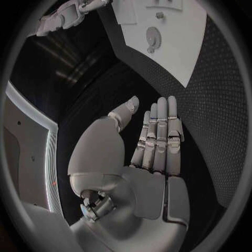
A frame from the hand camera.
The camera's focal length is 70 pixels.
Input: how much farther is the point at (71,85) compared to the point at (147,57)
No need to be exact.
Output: About 1.0m
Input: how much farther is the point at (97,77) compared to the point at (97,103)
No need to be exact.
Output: About 0.3m
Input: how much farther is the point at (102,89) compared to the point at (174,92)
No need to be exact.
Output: About 1.0m
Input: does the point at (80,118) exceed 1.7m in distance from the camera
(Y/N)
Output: N
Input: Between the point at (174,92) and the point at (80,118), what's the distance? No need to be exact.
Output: About 1.5m
